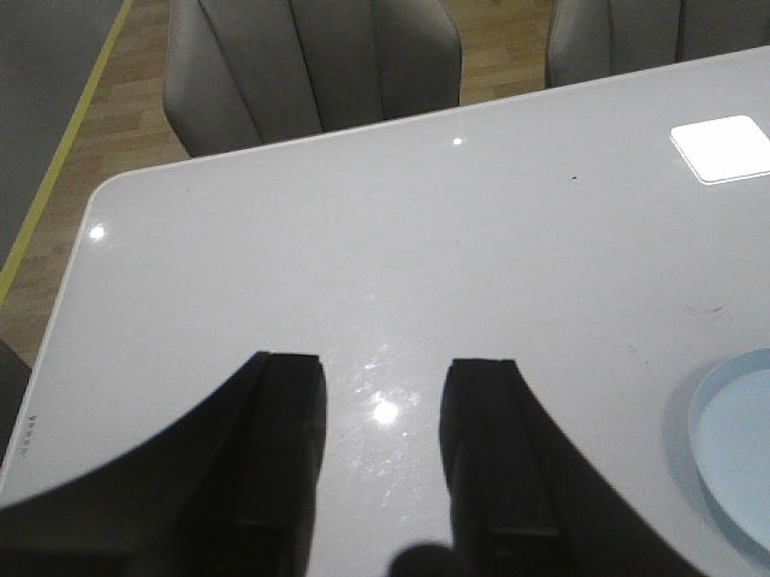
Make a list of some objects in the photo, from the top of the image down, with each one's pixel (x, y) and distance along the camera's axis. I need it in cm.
gray chair: [588, 40], 90.3 cm
gray chair: [241, 73], 102.5 cm
light blue plate: [729, 412], 48.8 cm

